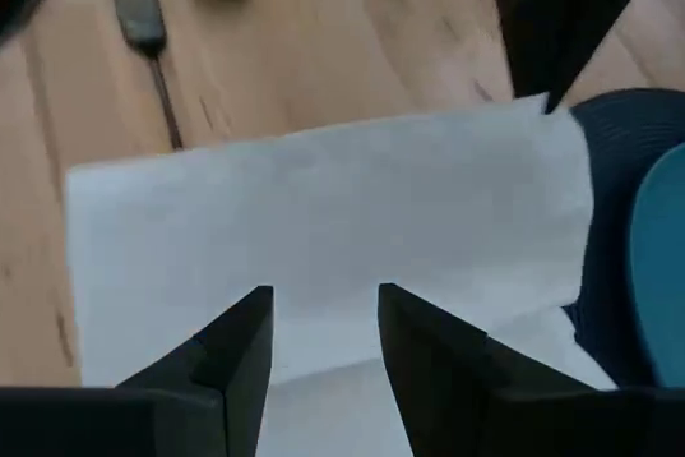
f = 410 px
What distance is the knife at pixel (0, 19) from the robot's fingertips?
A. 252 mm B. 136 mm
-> A.
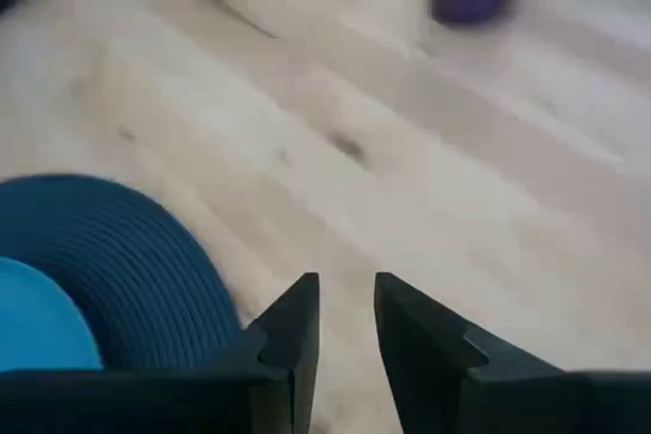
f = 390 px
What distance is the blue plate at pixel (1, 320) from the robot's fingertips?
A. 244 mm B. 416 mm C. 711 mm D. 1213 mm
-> A.
